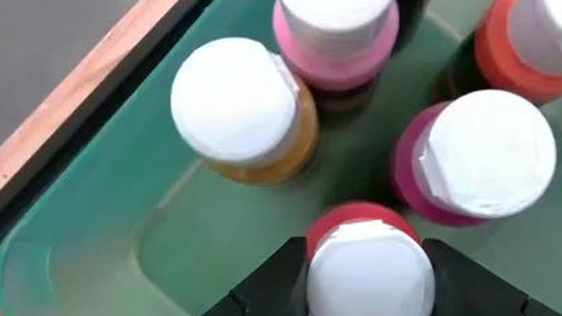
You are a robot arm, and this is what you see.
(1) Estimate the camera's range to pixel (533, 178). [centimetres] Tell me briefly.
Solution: Roughly 8.7 cm from the viewpoint.
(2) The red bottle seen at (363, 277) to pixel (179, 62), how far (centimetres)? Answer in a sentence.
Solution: It comes to 10.4 cm.
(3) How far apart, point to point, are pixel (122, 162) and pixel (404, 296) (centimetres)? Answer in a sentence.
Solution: I get 11.6 cm.
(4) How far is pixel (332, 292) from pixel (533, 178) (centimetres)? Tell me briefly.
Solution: Straight line: 4.8 cm.
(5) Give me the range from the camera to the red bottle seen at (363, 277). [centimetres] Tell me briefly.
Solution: Around 8.9 cm.
